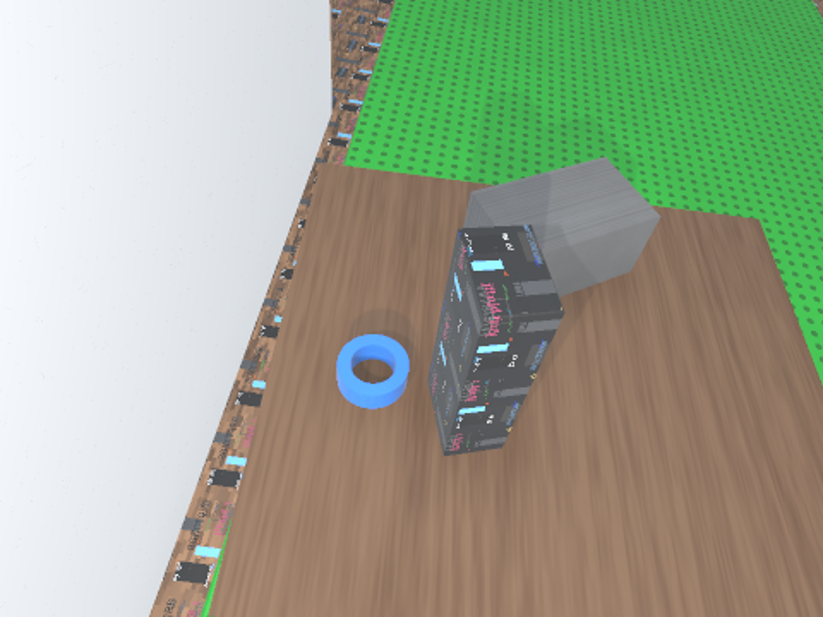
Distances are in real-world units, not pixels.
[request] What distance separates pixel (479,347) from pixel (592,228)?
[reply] 204 millimetres
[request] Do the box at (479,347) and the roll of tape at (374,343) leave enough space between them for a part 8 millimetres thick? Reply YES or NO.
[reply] YES
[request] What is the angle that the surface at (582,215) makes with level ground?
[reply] 0°
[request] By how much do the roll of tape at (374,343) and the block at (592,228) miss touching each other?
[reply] 93 millimetres
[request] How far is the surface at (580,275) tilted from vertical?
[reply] 0°
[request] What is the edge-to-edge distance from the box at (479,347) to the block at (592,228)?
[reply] 58 millimetres
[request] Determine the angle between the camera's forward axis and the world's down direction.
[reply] 37°
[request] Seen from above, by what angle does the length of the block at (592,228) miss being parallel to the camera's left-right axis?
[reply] 25°
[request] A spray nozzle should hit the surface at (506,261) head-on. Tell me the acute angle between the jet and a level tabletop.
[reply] 90°
